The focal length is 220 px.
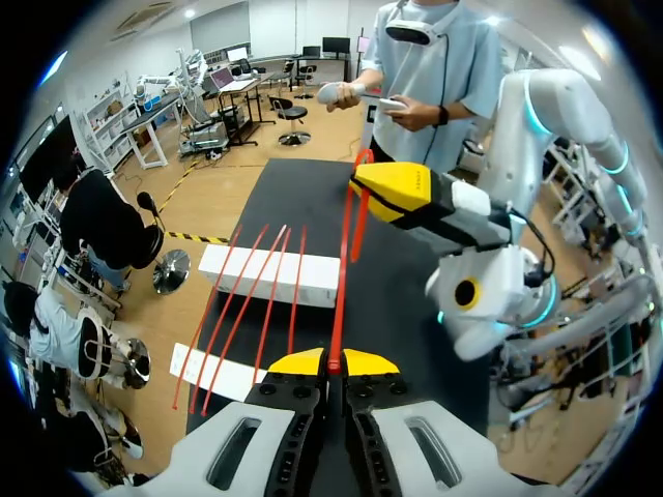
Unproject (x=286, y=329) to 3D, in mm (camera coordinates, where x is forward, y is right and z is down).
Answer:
(435, -105, 155)

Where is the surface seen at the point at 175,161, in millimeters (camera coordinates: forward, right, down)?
(2096, -2100, -1242)

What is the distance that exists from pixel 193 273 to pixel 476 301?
64.59 inches

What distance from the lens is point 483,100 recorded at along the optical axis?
0.418 m

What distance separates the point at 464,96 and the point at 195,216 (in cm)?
199.0

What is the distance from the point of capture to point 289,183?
0.672 meters

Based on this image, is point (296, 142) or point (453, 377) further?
point (296, 142)

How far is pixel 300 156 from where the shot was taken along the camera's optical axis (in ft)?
6.759

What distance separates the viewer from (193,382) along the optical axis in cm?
26.3

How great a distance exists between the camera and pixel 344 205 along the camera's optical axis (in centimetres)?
62.9

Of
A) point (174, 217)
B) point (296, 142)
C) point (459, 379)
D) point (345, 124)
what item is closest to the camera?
point (459, 379)

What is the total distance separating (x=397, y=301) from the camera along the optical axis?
481mm

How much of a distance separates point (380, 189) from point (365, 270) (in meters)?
0.398

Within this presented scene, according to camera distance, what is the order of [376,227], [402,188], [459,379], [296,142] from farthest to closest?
[296,142] > [376,227] > [459,379] > [402,188]

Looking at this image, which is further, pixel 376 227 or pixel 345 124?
pixel 345 124

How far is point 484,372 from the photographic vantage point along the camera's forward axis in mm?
385

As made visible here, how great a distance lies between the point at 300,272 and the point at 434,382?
14.44 inches

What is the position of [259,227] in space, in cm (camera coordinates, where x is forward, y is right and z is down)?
(57.4, -21.1, -7.9)

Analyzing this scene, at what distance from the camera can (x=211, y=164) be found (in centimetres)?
200.3

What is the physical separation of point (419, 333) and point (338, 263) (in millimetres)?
244

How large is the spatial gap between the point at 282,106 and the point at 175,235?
1.521 m

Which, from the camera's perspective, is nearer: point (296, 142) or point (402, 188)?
point (402, 188)

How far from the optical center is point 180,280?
4.183ft
